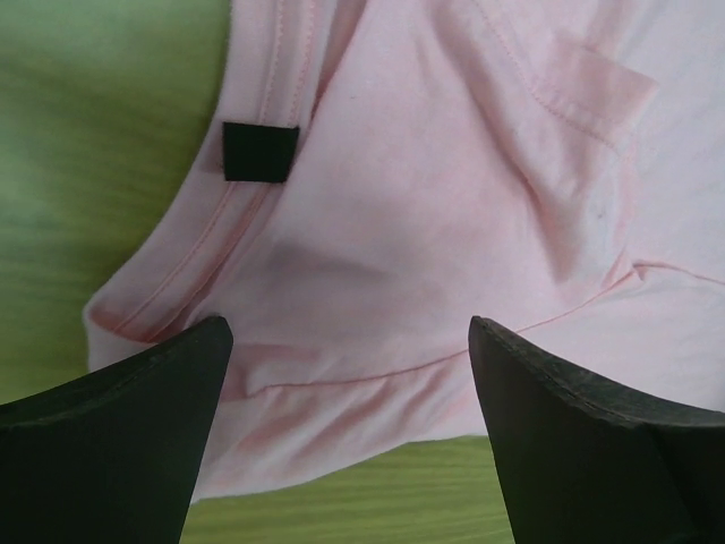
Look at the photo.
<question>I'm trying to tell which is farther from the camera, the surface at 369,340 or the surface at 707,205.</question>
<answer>the surface at 707,205</answer>
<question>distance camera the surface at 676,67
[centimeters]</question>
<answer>approximately 18.9 cm</answer>
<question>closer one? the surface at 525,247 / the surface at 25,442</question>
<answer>the surface at 25,442</answer>
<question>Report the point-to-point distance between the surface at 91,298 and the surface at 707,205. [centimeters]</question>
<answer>approximately 29.2 cm</answer>
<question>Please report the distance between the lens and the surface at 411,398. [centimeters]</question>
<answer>approximately 20.3 cm</answer>
